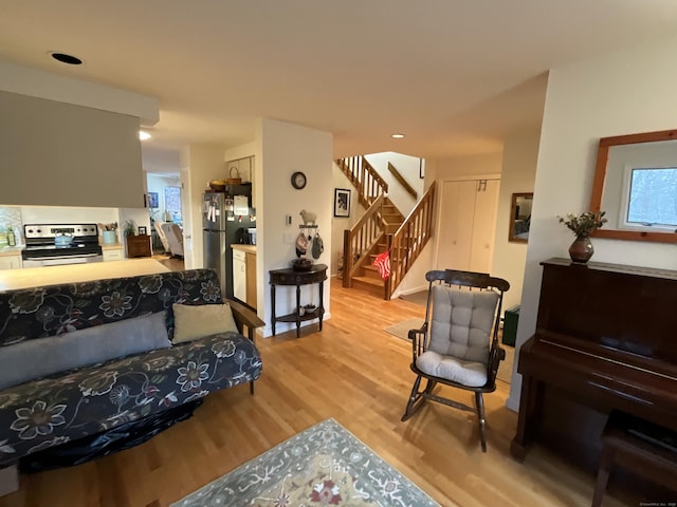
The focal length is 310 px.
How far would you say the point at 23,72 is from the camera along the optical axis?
7.07ft

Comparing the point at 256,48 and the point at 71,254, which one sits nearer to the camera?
the point at 256,48

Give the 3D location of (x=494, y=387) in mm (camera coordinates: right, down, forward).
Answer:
(983, 843, 1941)

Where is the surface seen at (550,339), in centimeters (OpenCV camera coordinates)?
(124, 51, 181)

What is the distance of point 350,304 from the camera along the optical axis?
4.82 metres

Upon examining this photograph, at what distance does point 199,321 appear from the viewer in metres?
2.40

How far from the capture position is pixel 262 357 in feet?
10.1

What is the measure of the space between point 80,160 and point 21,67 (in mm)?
659

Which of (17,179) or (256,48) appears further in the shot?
(17,179)

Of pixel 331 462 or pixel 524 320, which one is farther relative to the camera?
pixel 524 320

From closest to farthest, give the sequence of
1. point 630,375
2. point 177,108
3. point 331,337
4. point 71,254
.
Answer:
1. point 630,375
2. point 177,108
3. point 331,337
4. point 71,254

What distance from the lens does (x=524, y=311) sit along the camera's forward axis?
222 cm

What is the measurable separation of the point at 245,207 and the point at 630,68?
4092 millimetres

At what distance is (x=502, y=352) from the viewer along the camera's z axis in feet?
6.37

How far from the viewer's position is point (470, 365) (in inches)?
82.0

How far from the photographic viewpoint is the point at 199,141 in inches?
179

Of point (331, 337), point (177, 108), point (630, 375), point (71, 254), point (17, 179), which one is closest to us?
point (630, 375)

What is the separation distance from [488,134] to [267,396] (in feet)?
11.9

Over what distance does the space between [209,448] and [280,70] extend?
248 centimetres

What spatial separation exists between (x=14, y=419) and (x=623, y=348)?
3.07 meters

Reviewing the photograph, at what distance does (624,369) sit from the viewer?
4.96 ft

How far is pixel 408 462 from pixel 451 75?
248 centimetres

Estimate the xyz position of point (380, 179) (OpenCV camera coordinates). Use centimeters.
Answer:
(93, -166, 685)
